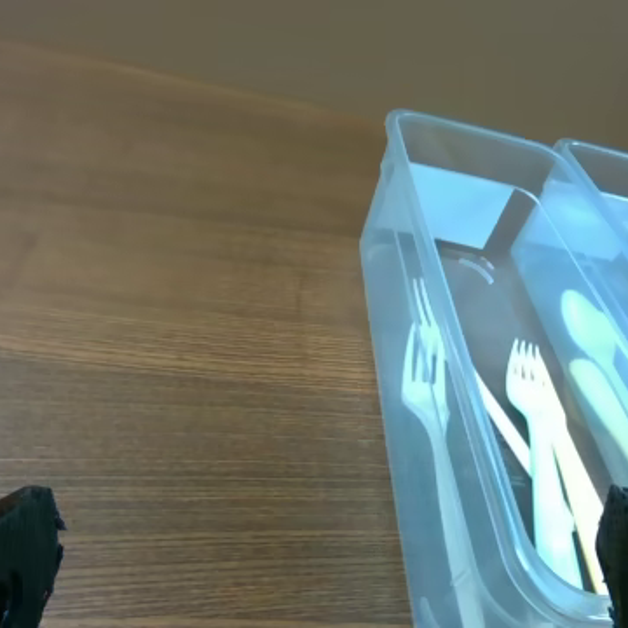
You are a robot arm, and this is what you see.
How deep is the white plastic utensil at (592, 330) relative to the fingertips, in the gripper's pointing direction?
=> ~28.6 centimeters
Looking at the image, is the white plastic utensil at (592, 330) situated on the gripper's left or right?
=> right
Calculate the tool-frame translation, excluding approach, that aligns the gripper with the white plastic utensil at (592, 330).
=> right: 18.6 centimeters, down: 11.4 centimeters
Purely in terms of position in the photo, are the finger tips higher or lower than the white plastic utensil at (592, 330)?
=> lower
